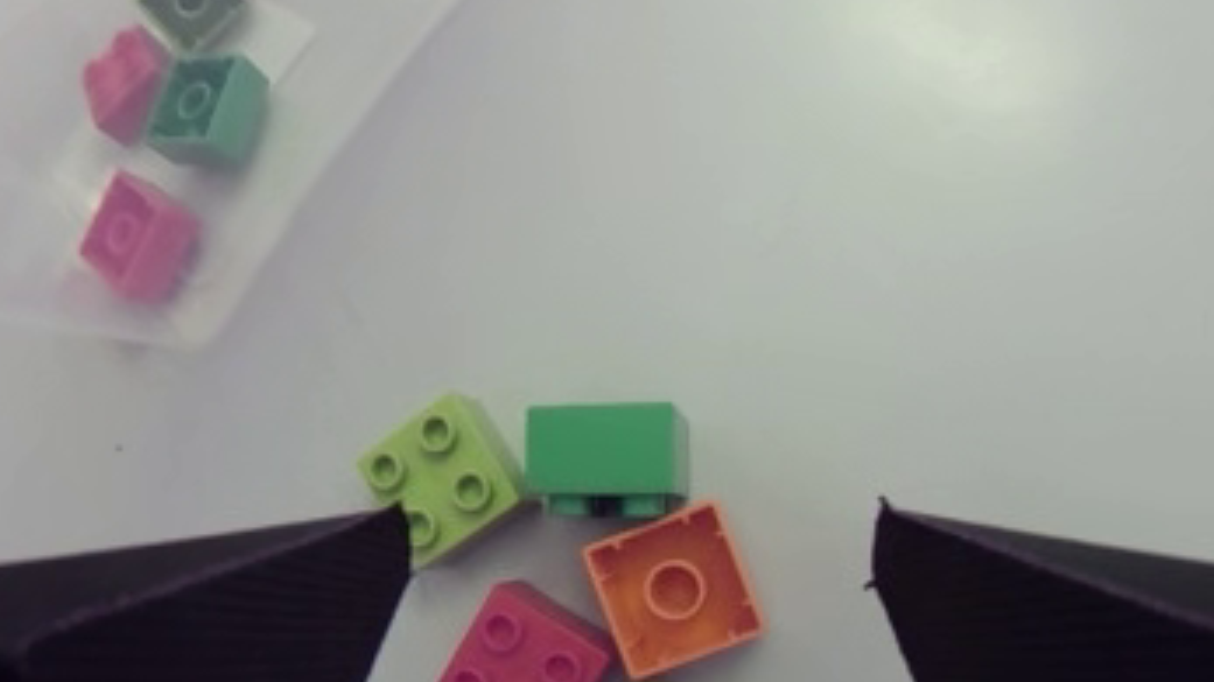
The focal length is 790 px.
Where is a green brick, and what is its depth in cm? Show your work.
Position in the image: (607, 456)
Edges: (526, 459), (687, 459)
Apparent size = 687 − 526 = 161 px
Physical size ≈ 3.4 cm
Distance = focal length × physical size / apparent size = 790 × 3.4 / 161 = 16.7 cm
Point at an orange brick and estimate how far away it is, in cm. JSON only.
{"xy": [673, 585], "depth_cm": 16.4}
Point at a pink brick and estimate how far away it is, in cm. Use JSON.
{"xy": [523, 666], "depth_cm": 16.6}
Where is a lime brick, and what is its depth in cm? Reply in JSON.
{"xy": [446, 466], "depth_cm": 17.9}
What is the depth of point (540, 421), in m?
0.166
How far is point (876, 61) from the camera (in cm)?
20.6
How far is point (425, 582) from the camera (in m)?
0.193
